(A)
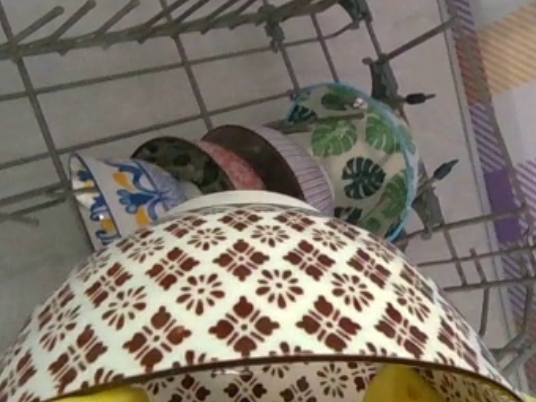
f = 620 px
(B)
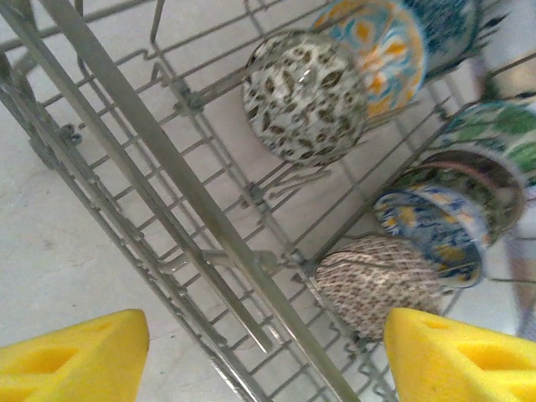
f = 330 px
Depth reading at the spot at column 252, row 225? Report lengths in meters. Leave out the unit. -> 0.337
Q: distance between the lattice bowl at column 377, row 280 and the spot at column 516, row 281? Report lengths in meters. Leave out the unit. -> 0.465
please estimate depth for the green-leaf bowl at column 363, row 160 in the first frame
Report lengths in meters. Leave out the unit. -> 0.479
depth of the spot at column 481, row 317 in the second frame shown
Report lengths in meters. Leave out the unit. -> 0.476
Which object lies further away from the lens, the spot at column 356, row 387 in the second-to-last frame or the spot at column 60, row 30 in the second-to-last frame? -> spot at column 60, row 30 in the second-to-last frame
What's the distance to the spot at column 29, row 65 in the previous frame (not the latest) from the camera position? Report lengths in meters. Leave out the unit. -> 0.423
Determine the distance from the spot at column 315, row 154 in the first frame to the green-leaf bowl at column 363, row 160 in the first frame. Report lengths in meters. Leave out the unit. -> 0.038
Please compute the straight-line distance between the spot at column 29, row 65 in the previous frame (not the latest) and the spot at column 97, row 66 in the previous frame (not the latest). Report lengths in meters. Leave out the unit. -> 0.044
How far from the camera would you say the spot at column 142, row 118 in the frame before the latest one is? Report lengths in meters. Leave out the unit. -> 0.455
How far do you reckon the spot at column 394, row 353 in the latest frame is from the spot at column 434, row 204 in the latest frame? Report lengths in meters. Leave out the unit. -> 0.249
